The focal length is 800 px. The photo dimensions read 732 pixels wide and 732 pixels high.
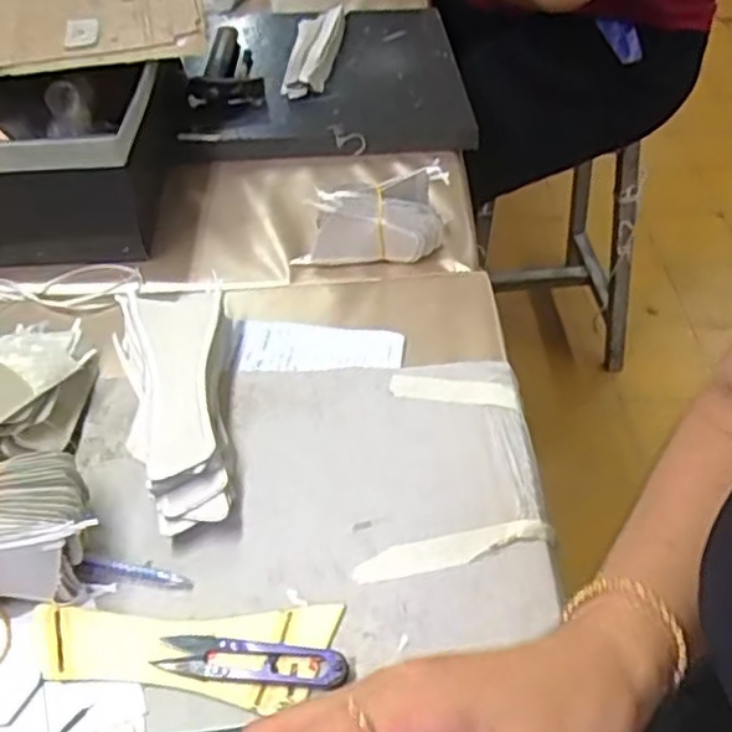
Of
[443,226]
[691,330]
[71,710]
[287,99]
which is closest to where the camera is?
[71,710]

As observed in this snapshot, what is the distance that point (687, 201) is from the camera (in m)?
2.014

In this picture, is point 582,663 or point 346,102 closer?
point 582,663

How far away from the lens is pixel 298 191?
74.0cm

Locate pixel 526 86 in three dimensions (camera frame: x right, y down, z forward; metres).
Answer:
(0.219, -0.381, 1.078)

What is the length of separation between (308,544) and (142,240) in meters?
0.320

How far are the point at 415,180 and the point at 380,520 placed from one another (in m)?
0.302

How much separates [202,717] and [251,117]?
0.570 m

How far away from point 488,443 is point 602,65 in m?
0.763

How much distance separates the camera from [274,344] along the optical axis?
0.587 m

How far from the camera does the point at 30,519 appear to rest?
0.423m

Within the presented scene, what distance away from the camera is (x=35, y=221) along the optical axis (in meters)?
0.635

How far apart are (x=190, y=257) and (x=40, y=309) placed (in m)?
0.126

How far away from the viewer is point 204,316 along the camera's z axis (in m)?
0.590

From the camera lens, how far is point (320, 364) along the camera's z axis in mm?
566

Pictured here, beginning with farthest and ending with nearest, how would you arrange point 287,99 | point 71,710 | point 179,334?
point 287,99
point 179,334
point 71,710

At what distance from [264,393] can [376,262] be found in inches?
6.78

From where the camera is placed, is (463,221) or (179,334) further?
(463,221)

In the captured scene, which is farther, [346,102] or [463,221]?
[346,102]

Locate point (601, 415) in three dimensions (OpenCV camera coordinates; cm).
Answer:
(43.9, 9.1, 149.1)

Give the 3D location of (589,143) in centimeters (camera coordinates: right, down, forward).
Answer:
(32.4, -32.2, 114.5)

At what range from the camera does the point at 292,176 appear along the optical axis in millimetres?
756

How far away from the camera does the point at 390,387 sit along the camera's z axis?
549 mm
